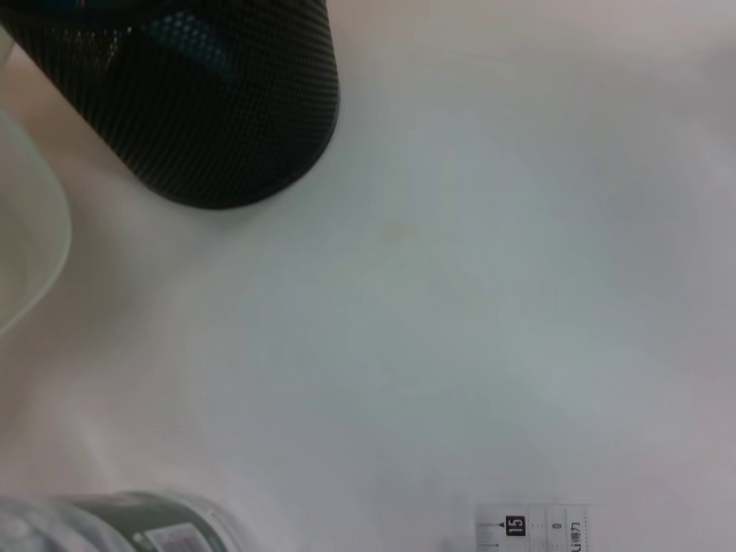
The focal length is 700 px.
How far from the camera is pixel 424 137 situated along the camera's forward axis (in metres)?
0.234

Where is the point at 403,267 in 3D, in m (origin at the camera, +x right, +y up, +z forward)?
(0.014, 0.004, 0.222)

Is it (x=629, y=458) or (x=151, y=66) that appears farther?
(x=629, y=458)

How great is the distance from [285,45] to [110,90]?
43 mm

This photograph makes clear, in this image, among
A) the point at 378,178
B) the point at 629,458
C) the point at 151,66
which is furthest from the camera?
the point at 378,178

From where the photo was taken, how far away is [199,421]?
0.697 ft

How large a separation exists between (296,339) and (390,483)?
0.051 m

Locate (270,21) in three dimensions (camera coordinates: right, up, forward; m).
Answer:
(-0.020, 0.060, 0.163)

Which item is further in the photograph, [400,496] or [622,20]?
[622,20]

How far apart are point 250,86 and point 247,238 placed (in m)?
0.061

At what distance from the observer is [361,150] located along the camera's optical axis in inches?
9.23

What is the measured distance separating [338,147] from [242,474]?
0.109 metres

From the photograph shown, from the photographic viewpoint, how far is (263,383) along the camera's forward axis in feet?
0.704

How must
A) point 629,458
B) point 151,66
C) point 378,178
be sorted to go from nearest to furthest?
point 151,66 < point 629,458 < point 378,178

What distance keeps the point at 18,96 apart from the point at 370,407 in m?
0.164

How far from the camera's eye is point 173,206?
232 mm

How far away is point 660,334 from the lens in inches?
8.31

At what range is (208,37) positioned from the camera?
0.500 ft

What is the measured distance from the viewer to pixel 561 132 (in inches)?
9.11

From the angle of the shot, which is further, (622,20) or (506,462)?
(622,20)

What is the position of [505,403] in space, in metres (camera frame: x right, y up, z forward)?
(0.043, -0.037, 0.208)

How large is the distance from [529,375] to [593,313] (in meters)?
0.028

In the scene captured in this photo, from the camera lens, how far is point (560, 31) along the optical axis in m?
0.242
